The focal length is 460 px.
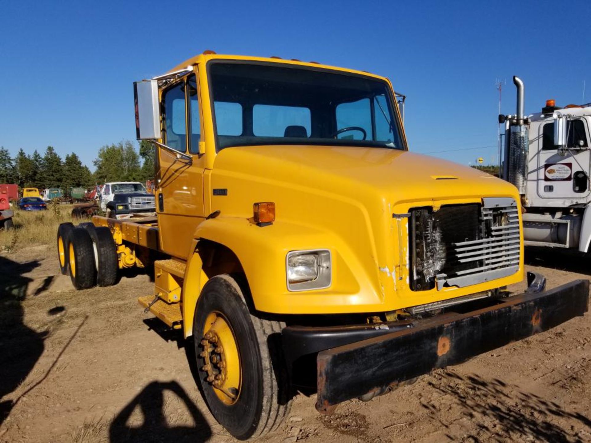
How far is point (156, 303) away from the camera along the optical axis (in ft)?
14.9

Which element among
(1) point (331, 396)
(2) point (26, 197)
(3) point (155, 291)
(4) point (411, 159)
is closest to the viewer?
(1) point (331, 396)

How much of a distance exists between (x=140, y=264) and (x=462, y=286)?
5.96 metres

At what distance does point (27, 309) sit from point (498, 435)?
20.1ft

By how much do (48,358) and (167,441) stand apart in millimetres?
2225

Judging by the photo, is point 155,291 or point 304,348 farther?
point 155,291

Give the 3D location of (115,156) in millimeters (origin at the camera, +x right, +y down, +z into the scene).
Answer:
(-27922, -10056, 71438)

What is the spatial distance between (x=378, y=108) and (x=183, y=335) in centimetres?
326

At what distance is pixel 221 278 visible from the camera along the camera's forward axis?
10.3ft

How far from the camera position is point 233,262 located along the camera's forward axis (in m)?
3.46

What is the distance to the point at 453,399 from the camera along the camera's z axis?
3.60 metres

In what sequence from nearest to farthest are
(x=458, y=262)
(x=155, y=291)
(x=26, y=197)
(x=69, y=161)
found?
(x=458, y=262) < (x=155, y=291) < (x=26, y=197) < (x=69, y=161)

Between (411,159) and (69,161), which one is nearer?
(411,159)

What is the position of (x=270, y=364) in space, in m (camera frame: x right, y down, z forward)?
(-0.15, 0.85, 2.73)

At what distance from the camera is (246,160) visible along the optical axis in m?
3.40

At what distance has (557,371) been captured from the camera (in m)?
4.09

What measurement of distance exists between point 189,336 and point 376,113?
2.65 m

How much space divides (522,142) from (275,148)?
23.8 ft

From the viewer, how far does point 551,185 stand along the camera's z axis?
886 cm

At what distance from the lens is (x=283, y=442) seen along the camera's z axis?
3.09 meters

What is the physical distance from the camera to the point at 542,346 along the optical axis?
15.5ft

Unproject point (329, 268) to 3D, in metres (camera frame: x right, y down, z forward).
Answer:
(0.20, 0.27, 2.68)

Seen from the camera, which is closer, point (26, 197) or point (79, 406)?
point (79, 406)
